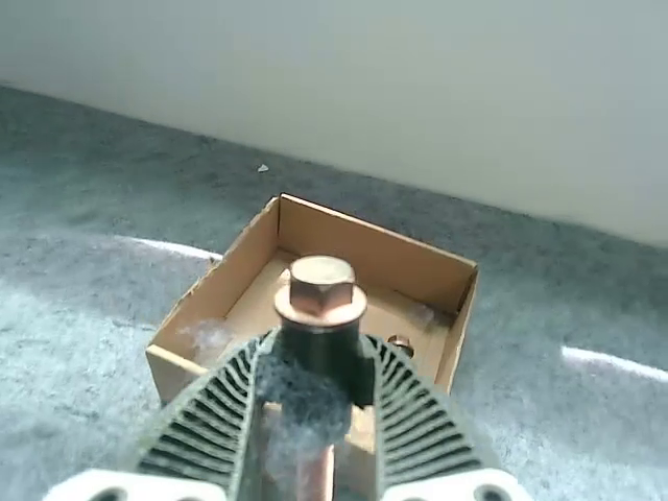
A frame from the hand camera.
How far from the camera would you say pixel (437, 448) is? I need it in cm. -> It's roughly 8.5 centimetres from the lens.
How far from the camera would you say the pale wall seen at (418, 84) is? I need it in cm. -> It's roughly 40.2 centimetres from the lens.
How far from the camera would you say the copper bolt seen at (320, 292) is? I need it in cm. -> It's roughly 10.2 centimetres from the lens.
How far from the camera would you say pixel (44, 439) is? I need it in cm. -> It's roughly 25.5 centimetres from the lens.
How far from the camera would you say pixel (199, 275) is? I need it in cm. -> It's roughly 35.5 centimetres from the lens.
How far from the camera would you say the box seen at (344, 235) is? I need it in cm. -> It's roughly 34.8 centimetres from the lens.
